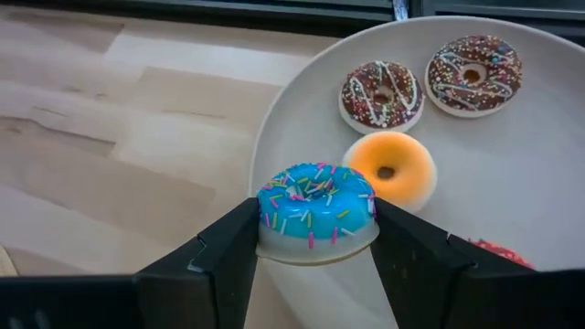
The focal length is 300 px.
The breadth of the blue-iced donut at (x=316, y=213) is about 4cm.
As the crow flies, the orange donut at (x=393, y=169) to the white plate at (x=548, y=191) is 8cm.
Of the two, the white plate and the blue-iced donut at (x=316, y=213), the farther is the white plate.
